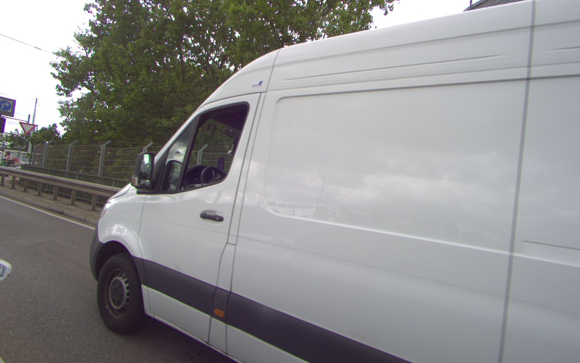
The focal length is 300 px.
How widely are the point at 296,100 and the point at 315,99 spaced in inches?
5.6

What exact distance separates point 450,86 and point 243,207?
141cm

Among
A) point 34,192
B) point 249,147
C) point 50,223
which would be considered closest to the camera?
point 249,147

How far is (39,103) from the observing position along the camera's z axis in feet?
146

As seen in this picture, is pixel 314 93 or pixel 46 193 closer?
pixel 314 93

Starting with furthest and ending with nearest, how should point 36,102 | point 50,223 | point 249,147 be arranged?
point 36,102, point 50,223, point 249,147

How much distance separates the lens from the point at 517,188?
4.06 ft

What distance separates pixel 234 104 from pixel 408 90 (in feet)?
4.31

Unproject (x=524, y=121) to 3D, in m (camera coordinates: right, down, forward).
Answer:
(1.01, -0.28, 1.29)

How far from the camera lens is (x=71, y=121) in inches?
646

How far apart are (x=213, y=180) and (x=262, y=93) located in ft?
2.39

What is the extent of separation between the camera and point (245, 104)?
2.25 meters

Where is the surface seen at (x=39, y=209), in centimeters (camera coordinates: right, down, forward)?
(-765, 59, 905)

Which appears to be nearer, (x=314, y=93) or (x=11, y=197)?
(x=314, y=93)

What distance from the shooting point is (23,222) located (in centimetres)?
687

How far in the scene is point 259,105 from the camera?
85.8 inches

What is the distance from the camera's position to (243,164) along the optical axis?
2929 millimetres

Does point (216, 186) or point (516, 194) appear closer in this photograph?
point (516, 194)

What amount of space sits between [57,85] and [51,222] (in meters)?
16.4

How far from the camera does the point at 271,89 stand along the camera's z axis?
2.16 metres

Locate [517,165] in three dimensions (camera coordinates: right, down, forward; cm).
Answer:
(94, -10, 124)

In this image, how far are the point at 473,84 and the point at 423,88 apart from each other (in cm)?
22

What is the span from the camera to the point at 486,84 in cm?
139
